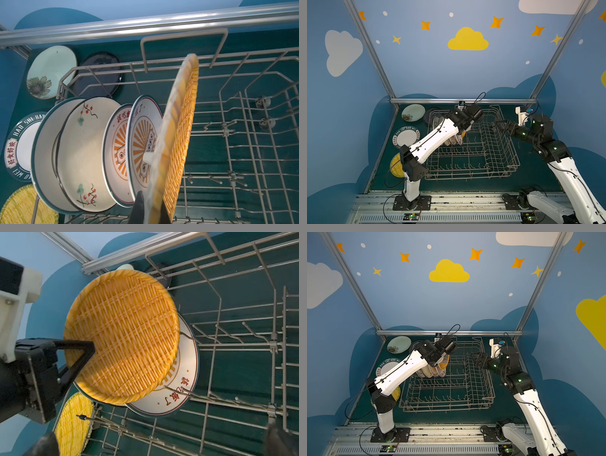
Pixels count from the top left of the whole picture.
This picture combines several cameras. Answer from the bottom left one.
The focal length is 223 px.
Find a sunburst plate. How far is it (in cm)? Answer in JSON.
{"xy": [179, 394], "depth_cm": 40.8}
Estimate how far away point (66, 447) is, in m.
0.624
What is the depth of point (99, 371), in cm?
29.8
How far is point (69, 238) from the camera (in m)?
0.862
